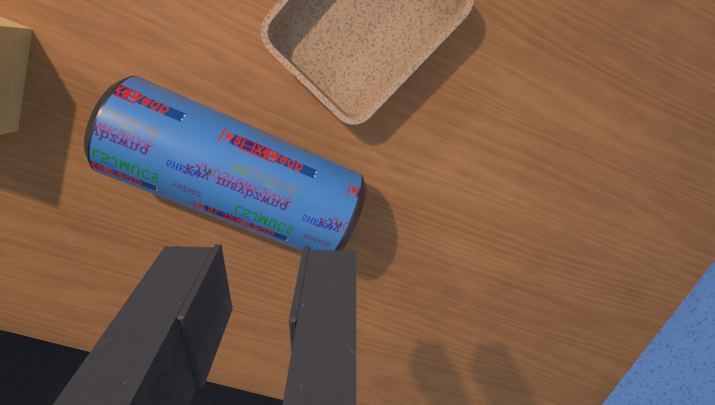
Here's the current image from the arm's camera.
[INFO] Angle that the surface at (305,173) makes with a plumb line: 41°
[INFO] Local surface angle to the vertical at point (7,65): 0°
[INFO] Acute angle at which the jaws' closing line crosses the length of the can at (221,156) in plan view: 24°
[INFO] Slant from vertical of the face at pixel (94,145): 80°
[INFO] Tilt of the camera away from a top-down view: 21°
